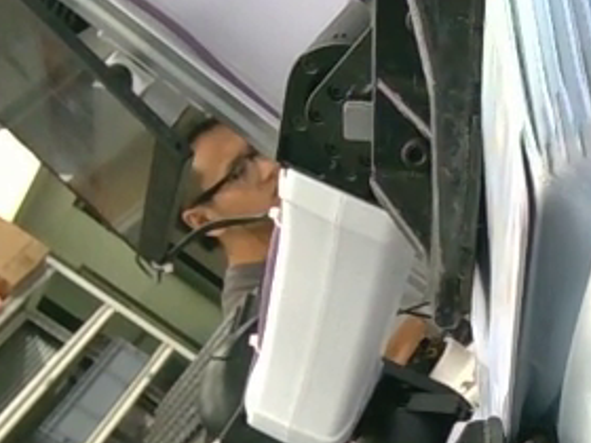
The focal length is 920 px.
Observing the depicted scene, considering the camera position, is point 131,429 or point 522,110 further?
point 131,429

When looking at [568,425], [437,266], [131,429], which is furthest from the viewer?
[131,429]

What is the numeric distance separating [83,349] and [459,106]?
4.332m

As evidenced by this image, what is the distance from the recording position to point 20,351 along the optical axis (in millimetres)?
4333

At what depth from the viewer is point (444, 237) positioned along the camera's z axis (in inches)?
5.94

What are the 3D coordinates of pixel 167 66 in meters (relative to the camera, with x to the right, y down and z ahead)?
(-0.089, -0.114, 0.750)

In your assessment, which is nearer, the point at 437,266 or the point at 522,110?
the point at 522,110

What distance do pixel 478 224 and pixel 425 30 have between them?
0.039 meters

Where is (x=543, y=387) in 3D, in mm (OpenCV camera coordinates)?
(36, 24, 128)

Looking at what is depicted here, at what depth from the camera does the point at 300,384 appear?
43.3 centimetres

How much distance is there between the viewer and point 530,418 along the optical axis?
0.131 metres

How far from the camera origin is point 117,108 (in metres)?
0.635

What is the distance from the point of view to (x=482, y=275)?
147 mm

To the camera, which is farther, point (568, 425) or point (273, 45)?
point (273, 45)

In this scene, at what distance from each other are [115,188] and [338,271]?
0.434 metres

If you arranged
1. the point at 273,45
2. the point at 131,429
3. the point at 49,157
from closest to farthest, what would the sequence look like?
1. the point at 273,45
2. the point at 49,157
3. the point at 131,429

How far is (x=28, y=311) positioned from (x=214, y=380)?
385.0 cm

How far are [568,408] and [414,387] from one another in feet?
1.278

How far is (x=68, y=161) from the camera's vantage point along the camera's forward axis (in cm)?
82.2

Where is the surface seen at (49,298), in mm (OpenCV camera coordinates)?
(-1063, 364, 4481)

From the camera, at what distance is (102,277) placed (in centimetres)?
452.8

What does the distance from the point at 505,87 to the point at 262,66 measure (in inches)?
24.38

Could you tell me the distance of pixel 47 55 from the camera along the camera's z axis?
0.675 m
